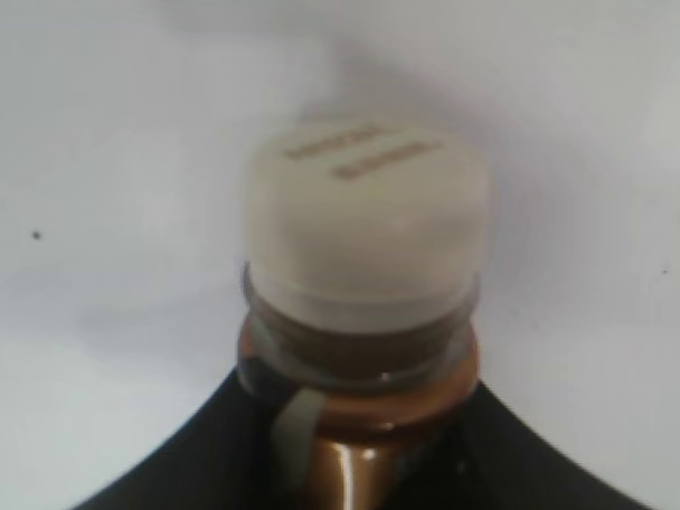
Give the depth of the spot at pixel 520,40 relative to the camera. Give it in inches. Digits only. 3.3
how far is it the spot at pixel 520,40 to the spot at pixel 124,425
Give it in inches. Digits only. 4.8
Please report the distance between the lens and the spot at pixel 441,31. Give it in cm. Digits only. 8.3
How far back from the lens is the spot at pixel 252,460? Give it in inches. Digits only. 3.0
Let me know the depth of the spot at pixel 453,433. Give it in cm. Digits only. 8.2
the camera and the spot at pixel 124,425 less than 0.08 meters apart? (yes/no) No
